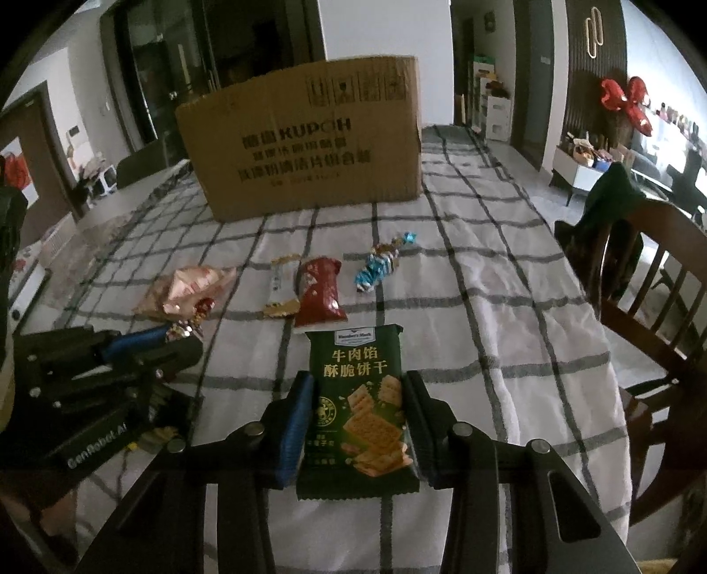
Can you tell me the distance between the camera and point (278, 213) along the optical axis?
0.274m

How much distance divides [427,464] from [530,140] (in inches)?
129.00

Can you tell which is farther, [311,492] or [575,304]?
[575,304]

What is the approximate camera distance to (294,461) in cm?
7.0

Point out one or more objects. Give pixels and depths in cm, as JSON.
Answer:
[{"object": "green cracker packet", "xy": [359, 398], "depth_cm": 11.0}, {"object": "cardboard box", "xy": [305, 146], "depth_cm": 21.4}]

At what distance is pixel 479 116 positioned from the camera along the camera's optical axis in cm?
253.1

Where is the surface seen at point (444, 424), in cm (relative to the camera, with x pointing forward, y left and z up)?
(7.8, -2.8, -3.8)

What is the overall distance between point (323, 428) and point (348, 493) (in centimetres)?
2.9

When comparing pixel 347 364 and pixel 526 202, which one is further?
pixel 526 202

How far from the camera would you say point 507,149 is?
238.3 centimetres

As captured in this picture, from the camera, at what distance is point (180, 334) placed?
0.460 feet

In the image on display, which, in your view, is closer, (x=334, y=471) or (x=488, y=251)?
(x=334, y=471)

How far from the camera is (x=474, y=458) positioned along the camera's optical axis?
61 millimetres

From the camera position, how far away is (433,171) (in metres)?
0.311

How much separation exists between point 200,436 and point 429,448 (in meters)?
0.132

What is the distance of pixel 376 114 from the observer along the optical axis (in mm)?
190

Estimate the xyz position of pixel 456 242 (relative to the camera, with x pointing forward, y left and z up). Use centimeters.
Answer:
(21.1, -8.1, 5.1)

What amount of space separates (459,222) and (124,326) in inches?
13.25
